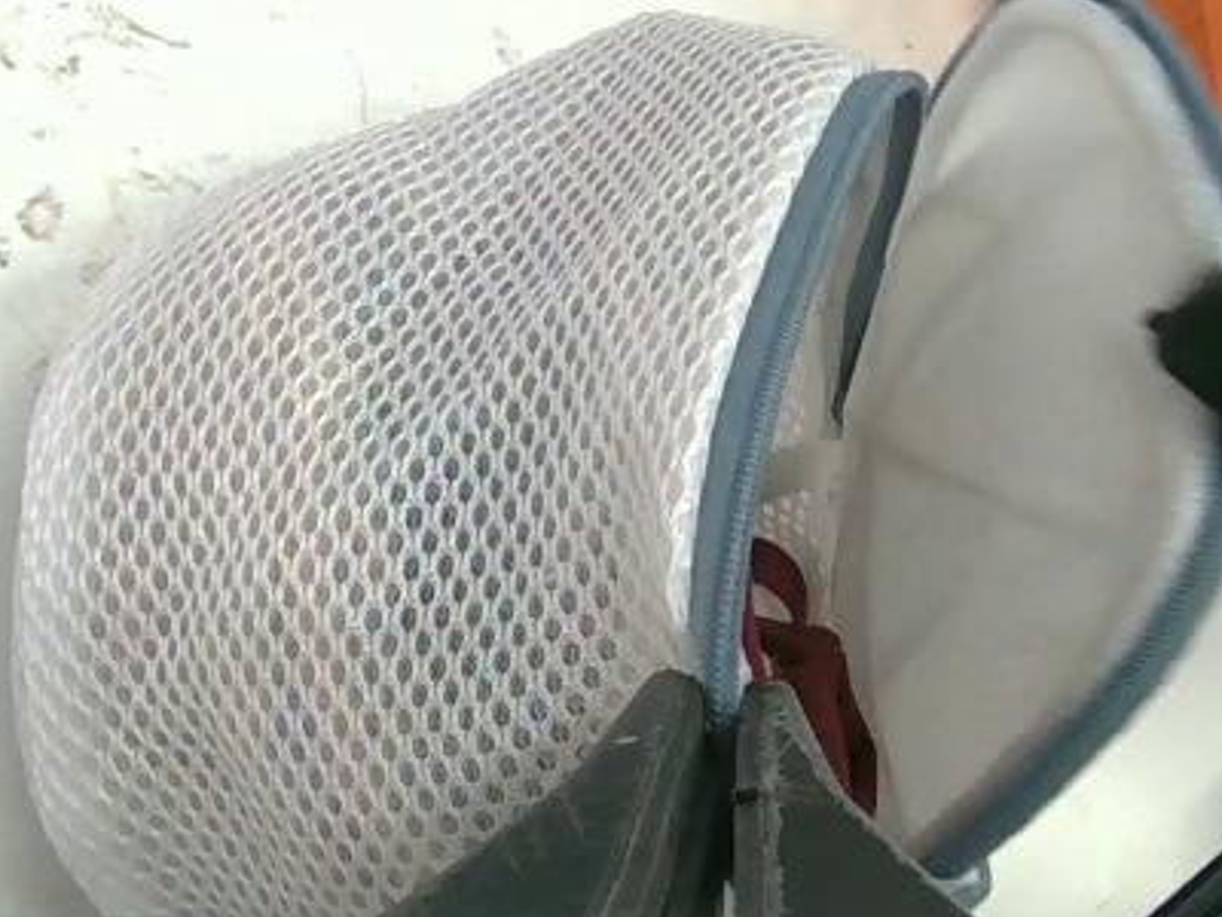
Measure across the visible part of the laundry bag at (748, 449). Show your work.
True size ≈ 16.2 cm
Opposite edges: (25, 508), (1204, 413)
Size in pixels = sqrt((1204 - 25)^2 + (508 - 413)^2) = 1183 px
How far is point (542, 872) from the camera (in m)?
0.089
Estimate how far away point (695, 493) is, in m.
0.144
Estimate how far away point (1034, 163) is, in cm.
19.4
